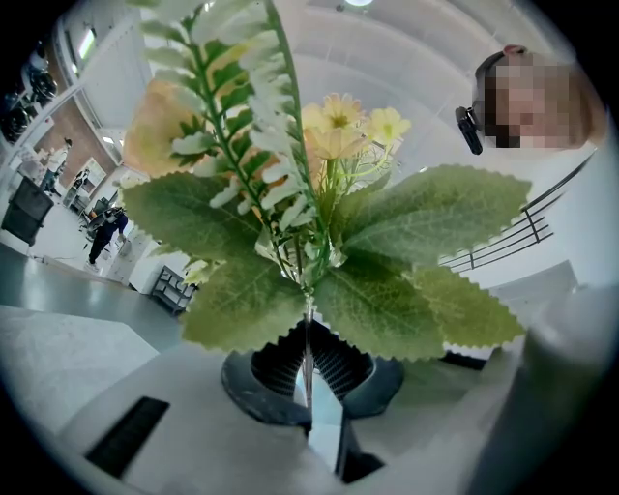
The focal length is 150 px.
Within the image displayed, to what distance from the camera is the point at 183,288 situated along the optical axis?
2.23m

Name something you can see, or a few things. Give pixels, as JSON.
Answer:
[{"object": "flowers", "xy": [320, 194]}]
